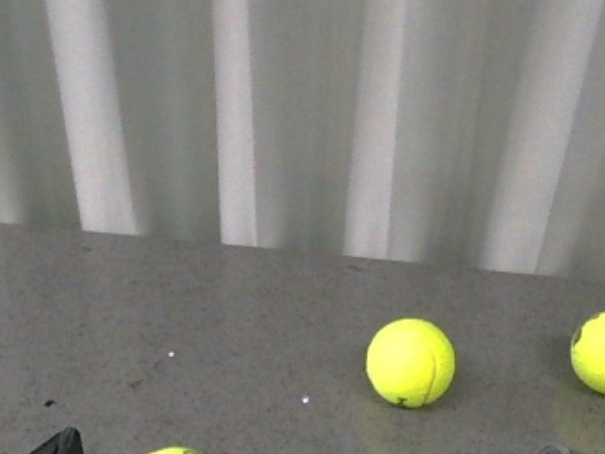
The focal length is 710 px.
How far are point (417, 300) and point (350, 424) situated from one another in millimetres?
204

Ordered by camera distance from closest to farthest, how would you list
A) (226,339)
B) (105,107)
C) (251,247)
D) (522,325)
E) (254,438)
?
1. (254,438)
2. (226,339)
3. (522,325)
4. (105,107)
5. (251,247)

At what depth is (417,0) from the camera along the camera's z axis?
63.8 centimetres

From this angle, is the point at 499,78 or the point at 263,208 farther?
the point at 263,208

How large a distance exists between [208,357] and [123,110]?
0.921 feet

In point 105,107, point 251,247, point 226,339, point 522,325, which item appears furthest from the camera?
point 251,247

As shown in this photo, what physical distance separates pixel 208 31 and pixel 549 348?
428 mm

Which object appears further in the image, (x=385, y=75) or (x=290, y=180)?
(x=290, y=180)

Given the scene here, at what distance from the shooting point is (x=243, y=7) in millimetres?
653

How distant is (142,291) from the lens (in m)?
0.670

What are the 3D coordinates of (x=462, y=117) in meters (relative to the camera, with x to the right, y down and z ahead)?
(0.155, -0.104, 0.703)

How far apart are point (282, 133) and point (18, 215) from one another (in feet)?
1.065

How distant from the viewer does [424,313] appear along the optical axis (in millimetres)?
666

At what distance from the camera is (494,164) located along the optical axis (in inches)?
28.04

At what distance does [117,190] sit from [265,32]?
0.231 meters

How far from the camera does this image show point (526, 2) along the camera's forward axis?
65.0 cm

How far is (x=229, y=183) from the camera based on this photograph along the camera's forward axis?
742mm

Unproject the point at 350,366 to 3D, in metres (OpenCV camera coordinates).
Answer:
(0.040, 0.115, 0.579)

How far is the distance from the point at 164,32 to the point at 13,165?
0.764 ft

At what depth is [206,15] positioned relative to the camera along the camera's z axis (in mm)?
679

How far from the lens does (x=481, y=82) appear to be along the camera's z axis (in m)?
0.687

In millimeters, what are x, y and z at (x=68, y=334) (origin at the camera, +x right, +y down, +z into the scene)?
(-201, 92, 601)

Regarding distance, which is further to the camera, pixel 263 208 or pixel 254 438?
pixel 263 208
